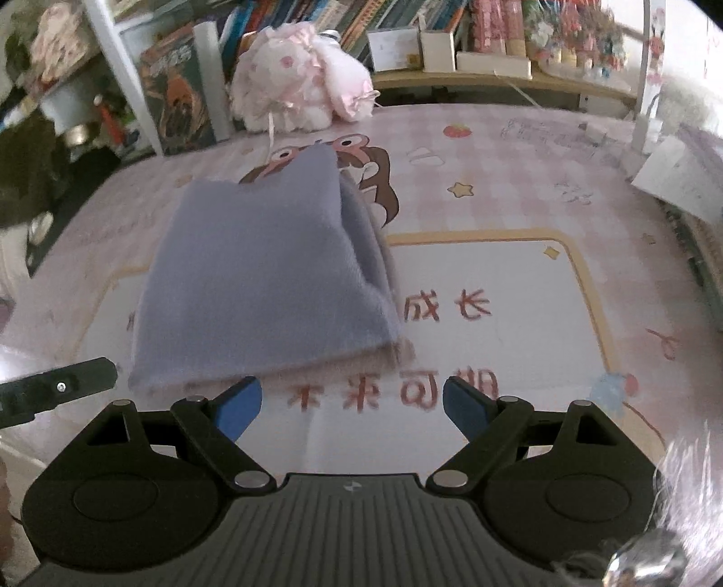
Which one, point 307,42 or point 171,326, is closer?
point 171,326

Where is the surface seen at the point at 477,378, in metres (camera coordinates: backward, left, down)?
(-0.197, -0.081, 0.048)

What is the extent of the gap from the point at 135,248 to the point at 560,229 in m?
0.484

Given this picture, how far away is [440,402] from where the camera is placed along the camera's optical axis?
193 millimetres

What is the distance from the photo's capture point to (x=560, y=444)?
60mm

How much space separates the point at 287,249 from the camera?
221 millimetres

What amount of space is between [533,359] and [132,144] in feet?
2.921

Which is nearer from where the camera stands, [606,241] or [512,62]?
[606,241]

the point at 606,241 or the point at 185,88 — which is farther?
the point at 185,88

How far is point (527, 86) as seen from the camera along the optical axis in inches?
15.80

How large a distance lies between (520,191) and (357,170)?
181 millimetres

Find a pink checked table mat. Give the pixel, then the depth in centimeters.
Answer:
(520, 172), 31.2 centimeters

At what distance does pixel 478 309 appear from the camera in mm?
227

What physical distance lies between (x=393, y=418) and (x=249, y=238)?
16.0 centimetres

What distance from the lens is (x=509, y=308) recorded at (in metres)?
0.221

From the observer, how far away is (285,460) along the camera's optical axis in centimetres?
18.9

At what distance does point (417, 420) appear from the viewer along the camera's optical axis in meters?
0.190

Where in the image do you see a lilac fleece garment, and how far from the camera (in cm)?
(267, 276), 21.1 cm

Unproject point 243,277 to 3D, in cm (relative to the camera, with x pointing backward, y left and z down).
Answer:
(-21.6, 7.0, -1.6)
